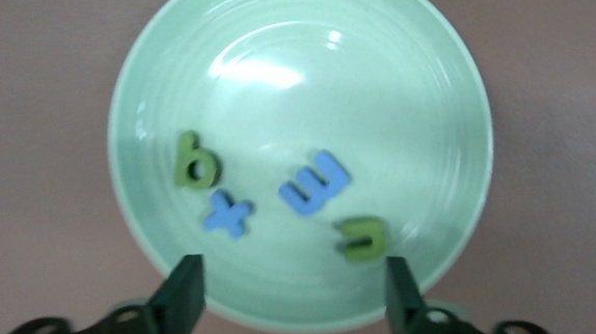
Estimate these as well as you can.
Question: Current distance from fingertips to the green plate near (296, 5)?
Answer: Straight-line range from the fingertips to the green plate near (296, 5): 14.2 cm.

